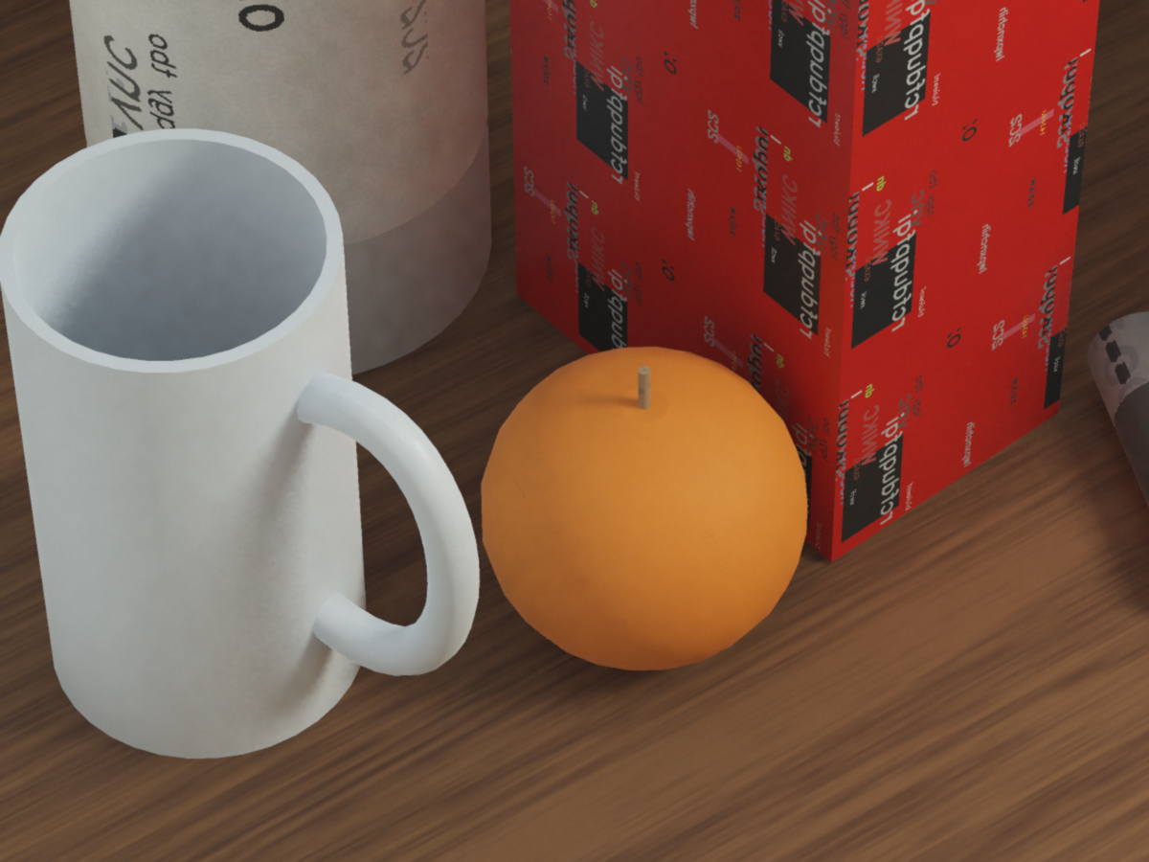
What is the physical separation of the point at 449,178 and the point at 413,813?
0.475 ft

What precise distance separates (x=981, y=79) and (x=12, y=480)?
9.18 inches

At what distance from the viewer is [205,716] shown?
0.941m

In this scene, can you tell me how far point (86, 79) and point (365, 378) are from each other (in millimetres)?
91

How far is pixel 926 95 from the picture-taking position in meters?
0.902

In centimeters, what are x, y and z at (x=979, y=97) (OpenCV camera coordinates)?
(7.9, -6.5, 91.5)

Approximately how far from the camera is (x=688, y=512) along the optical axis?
3.028ft

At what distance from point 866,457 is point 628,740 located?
0.077 meters

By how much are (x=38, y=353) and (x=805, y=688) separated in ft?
0.601

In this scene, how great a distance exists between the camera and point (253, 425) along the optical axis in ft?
2.899

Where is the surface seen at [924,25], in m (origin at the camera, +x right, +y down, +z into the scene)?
(0.066, -0.077, 0.887)

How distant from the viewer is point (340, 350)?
0.897 m

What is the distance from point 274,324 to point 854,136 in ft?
0.420

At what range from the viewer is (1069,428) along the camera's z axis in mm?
1010

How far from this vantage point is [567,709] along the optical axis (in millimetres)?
959

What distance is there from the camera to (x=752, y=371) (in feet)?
3.183

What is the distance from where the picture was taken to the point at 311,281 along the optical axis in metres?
0.919

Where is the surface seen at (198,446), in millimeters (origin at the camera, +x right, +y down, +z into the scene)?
(-71, 3, 882)
